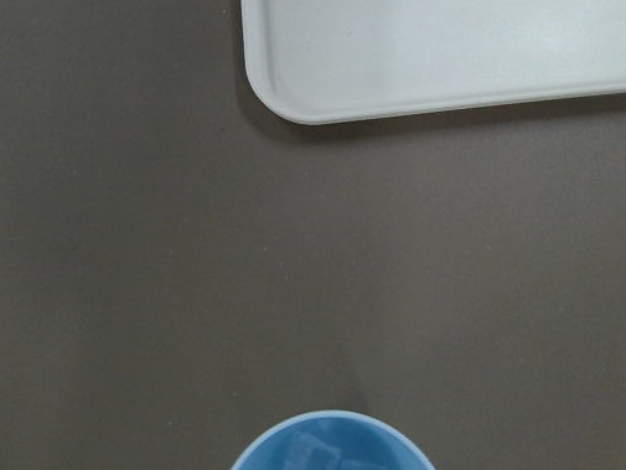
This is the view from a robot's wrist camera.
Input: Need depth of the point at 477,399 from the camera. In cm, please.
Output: The distance from the camera to the point at 477,399 is 26.4 centimeters.
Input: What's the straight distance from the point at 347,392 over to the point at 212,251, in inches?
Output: A straight line from the point at 347,392 to the point at 212,251 would be 3.7 inches long.
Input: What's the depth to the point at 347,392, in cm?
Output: Relative to the camera, the point at 347,392 sits at a depth of 26.6 centimeters.
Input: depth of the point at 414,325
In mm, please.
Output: The camera is separated from the point at 414,325 by 271 millimeters.
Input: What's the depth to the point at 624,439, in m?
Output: The point at 624,439 is at a depth of 0.259 meters.
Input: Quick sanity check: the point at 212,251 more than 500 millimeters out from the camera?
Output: no
